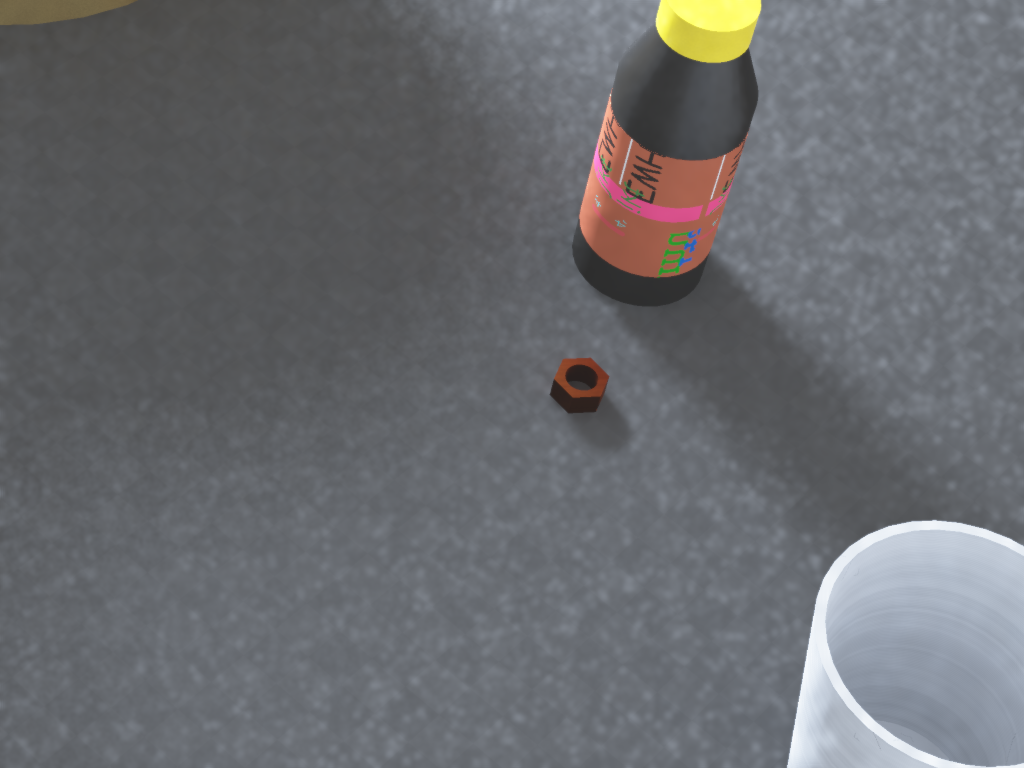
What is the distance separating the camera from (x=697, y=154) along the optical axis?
0.810 metres

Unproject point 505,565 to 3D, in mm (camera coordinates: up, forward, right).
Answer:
(-55, 789, -2)

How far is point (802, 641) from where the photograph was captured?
0.789 metres

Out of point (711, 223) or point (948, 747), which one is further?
point (711, 223)

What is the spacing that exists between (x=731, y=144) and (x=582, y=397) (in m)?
0.093

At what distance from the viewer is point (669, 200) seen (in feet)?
2.709

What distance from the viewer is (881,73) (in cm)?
95.8

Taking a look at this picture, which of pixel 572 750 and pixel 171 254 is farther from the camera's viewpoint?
pixel 171 254

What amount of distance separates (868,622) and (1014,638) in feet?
0.135

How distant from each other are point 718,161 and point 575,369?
8.2 centimetres

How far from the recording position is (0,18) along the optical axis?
0.899m

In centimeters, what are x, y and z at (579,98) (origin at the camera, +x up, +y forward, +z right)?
(10.2, 92.4, 2.4)

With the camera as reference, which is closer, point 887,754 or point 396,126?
point 887,754

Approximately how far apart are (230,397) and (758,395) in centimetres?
17.3

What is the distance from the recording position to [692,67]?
2.600 ft

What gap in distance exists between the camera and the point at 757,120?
931 millimetres

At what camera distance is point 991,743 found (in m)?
0.747
